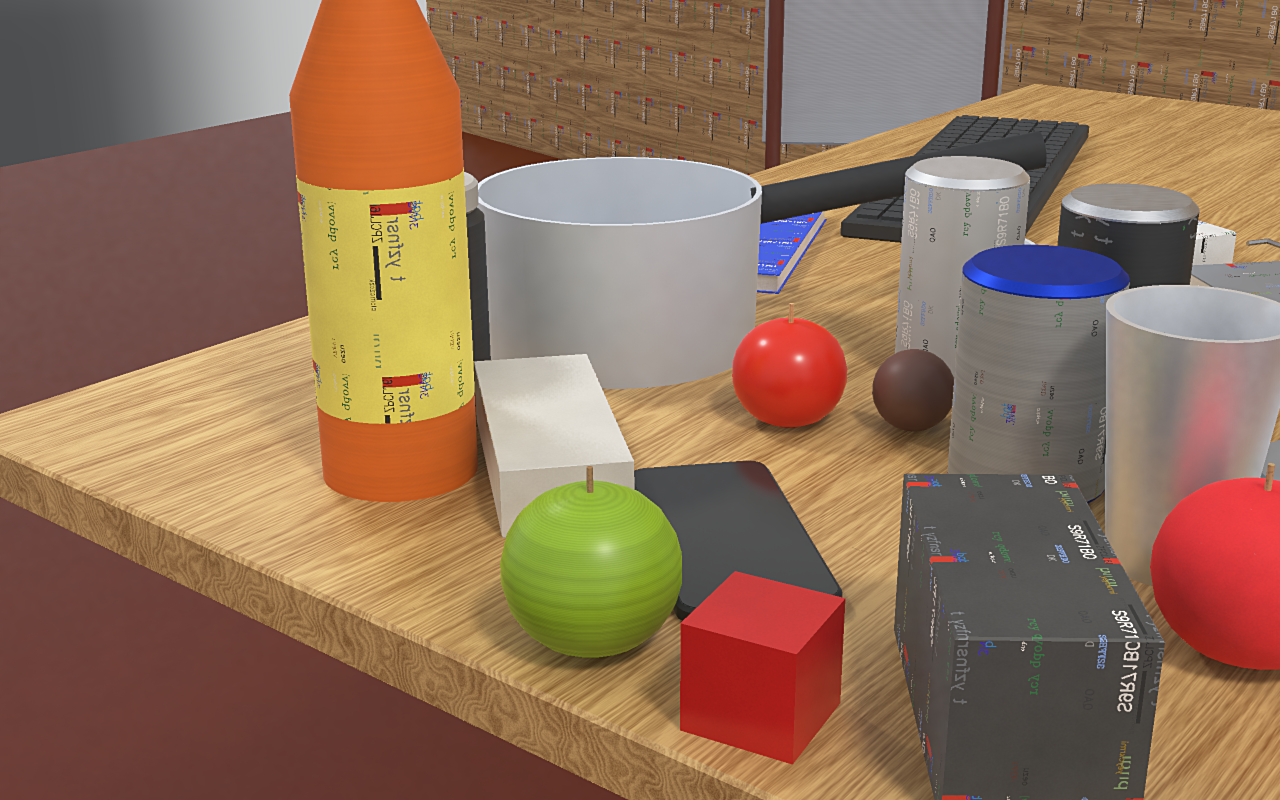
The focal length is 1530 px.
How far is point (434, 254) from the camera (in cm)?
68.8
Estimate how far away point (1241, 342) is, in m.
0.585
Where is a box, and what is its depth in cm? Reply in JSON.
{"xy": [1022, 642], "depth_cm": 46.6}
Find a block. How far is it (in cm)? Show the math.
Position in the image: (761, 665)
Opposite edges: (739, 748), (779, 582)
Apparent span = √((779 − 739)² + (748 − 582)²) = 171 px
True span ≈ 6.0 cm
Depth = focal length × true span ÷ apparent span = 1530 × 6.0 ÷ 171 = 53.7 cm
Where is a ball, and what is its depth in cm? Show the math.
Position in the image: (913, 390)
Opposite edges: (913, 349), (913, 430)
Apparent span = 430 − 349 = 81 px
True span ≈ 4.1 cm
Depth = focal length × true span ÷ apparent span = 1530 × 4.1 ÷ 81 = 77.4 cm
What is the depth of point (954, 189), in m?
0.798
